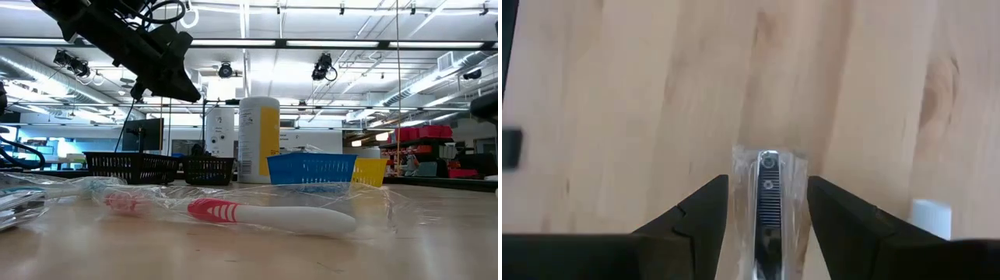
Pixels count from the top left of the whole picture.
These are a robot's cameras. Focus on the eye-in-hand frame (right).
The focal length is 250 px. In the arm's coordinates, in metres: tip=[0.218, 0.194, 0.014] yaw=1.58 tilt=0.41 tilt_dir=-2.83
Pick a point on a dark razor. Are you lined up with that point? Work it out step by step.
Dark razor: pixel (767, 210)
Spot straight below the gripper: (774, 179)
Offset right in the image: about -0.003 m
Offset up in the image: about -0.016 m
Image right, in the arm's axes = (cos(yaw), sin(yaw)) = (cos(1.58), sin(1.58)) = (-0.009, 1.000)
Image up, in the arm's axes = (-sin(yaw), cos(yaw)) = (-1.000, -0.009)
Move = offset right * image right + offset up * image up = -0.003 * (-0.009, 1.000) + (-0.016) * (-1.000, -0.009) = (0.016, -0.003) m
Goal = tip + move = (0.218, 0.194) + (0.016, -0.003) = (0.234, 0.191) m
Length of the move = sqrt(0.016^2 + (-0.003)^2) = 0.016 m
Lined up (within 0.02 m)? 0.016 < 0.02, so yes
